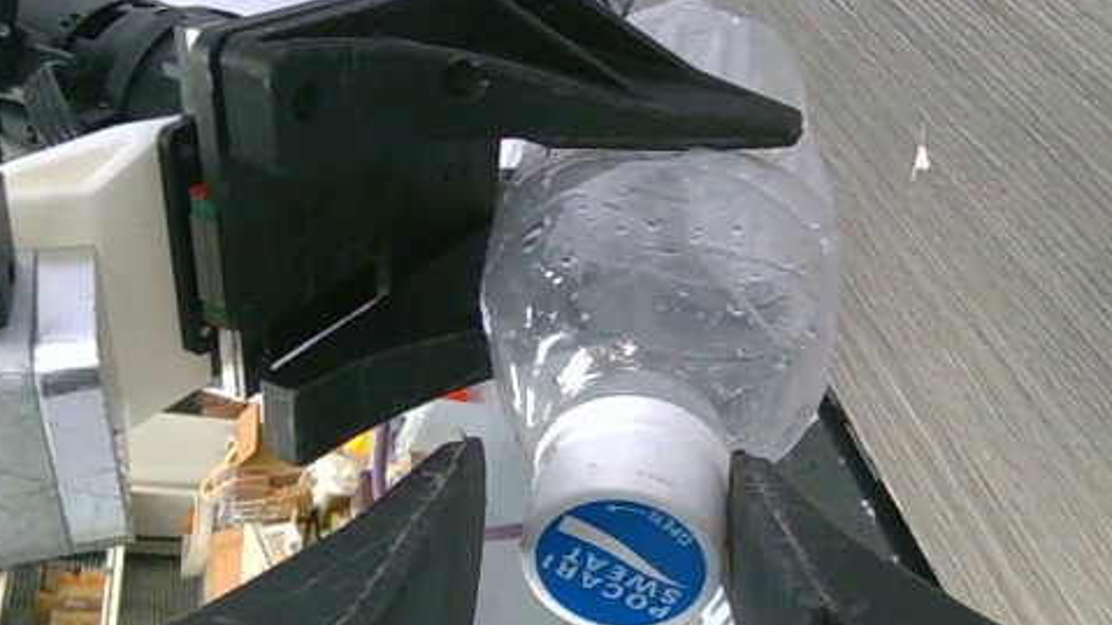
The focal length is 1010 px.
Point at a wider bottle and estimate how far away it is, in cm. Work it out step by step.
Pixel: (660, 296)
Endpoints: (507, 398), (826, 369)
Size in the image = √((826 - 507)² + (398 - 369)²) = 320 px
Real size ≈ 5.9 cm
Distance = focal length · real size / size in the image = 1010 · 5.9 / 320 = 18.6 cm
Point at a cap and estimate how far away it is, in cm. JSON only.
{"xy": [632, 463], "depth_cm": 13.8}
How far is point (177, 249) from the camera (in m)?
0.195
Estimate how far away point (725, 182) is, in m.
0.198
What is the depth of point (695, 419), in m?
0.151
